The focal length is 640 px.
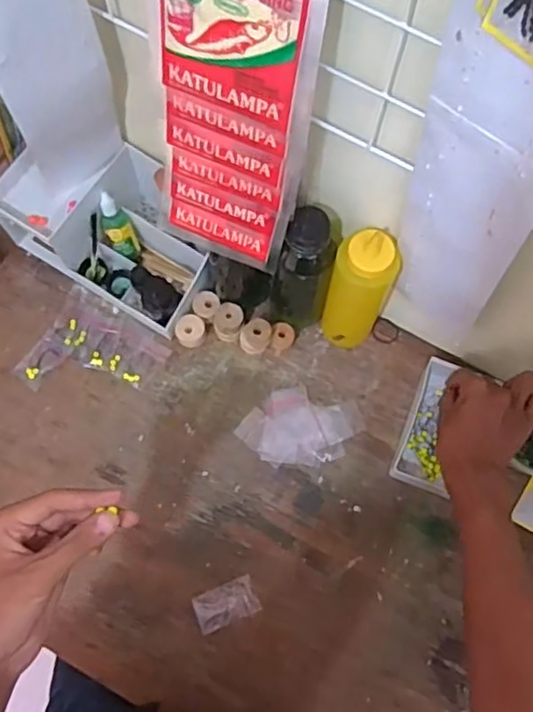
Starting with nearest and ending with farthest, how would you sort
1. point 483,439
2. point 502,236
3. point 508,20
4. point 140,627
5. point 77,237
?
point 508,20
point 502,236
point 483,439
point 140,627
point 77,237

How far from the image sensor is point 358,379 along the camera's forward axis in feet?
2.437

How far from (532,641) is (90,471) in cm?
46.8

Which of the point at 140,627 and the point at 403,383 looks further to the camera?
the point at 403,383

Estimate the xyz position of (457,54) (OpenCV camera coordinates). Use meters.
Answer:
(0.111, -0.171, 0.377)

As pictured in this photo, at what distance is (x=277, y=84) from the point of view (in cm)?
43.9

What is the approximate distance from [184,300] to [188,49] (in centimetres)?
32.1

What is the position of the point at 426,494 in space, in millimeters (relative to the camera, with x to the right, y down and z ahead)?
(177, 154, 694)

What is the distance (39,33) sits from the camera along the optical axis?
50.2 centimetres

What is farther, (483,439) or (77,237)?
(77,237)

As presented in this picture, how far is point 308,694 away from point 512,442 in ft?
1.077

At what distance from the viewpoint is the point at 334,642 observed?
65.6 cm

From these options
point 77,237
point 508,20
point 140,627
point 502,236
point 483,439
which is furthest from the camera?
point 77,237

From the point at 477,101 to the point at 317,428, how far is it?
1.324 ft

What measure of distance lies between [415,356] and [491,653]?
373 mm

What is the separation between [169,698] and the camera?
2.071 ft

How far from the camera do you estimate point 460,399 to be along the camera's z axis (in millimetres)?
621

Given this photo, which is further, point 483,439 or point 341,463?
point 341,463

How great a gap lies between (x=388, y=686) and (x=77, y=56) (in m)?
0.657

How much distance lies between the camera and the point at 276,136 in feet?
1.570

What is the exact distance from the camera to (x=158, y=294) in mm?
716

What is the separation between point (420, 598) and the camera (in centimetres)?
66.0

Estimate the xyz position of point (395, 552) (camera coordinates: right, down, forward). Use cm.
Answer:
(14.0, 21.4, 67.8)
